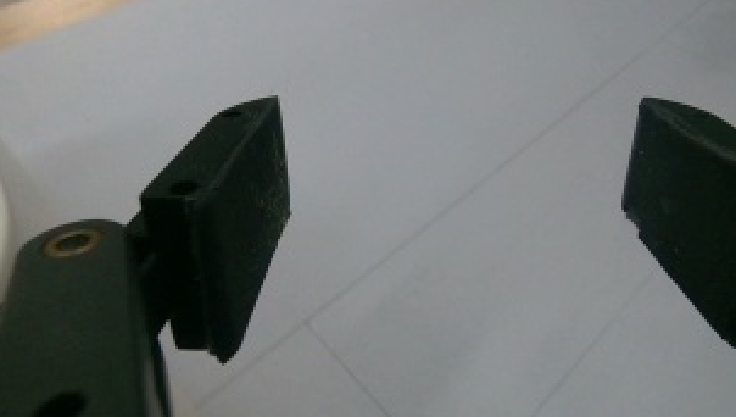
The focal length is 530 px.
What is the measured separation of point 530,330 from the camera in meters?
0.22

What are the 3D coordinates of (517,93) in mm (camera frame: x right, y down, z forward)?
(93, -71, 315)

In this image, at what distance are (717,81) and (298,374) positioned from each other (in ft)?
1.01

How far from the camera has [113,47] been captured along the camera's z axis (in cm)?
36.8

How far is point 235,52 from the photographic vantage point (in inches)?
14.03

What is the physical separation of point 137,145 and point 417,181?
15.8 centimetres

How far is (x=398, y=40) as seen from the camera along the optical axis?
0.35m

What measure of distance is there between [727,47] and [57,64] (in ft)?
1.48

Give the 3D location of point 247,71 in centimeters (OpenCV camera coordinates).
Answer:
(-7.6, -8.8, 34.2)

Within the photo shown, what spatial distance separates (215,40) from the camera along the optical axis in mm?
367

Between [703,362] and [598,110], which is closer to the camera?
[703,362]

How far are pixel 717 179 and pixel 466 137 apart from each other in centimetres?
21.7

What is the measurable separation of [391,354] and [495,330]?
0.148 ft

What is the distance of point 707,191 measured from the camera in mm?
83

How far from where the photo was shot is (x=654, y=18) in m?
0.36

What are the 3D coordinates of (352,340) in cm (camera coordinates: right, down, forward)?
(-0.6, 5.4, 22.4)

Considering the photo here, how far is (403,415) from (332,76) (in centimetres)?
21.2

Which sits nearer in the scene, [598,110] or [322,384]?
[322,384]

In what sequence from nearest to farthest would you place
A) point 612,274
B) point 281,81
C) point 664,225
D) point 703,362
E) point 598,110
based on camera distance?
point 664,225, point 703,362, point 612,274, point 598,110, point 281,81

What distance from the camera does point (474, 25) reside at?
1.191 feet

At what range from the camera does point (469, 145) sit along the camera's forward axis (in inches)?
11.43

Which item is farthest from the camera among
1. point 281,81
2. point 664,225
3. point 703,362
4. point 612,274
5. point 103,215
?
point 281,81
